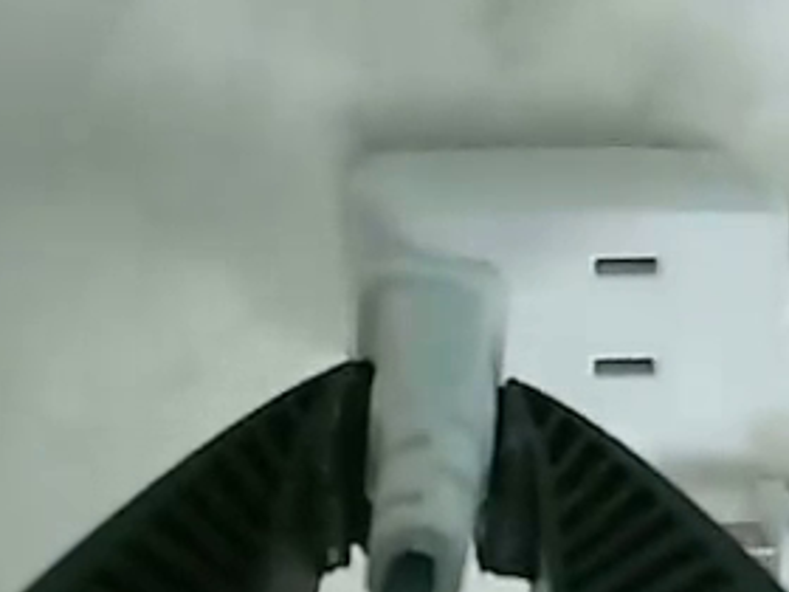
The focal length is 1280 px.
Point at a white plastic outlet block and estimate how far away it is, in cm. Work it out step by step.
Position in the image: (641, 263)
Edges: (426, 153), (774, 362)
Apparent size = sqrt((774 - 426)^2 + (362 - 153)^2) = 406 px
Real size ≈ 4.9 cm
Distance from the camera = focal length * real size / apparent size = 1280 * 4.9 / 406 = 15.4 cm
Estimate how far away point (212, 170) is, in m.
0.152
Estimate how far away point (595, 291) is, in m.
0.144
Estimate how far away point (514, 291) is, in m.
0.141
